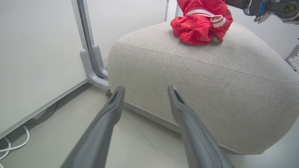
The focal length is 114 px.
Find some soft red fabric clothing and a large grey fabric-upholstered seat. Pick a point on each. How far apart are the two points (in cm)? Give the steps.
Soft red fabric clothing: at (198, 25), depth ≈ 26.6 cm
Large grey fabric-upholstered seat: at (198, 81), depth ≈ 27.3 cm
Offset across the image ≈ 13.2 cm
Depth offset = 27.3 - 26.6 = 0.7 cm
Distance = √(offset across the image² + depth offset²) = √(13.2² + 0.7²) = 13.2 cm
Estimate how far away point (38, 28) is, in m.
0.375
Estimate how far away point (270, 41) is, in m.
0.991
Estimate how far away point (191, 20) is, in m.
0.291
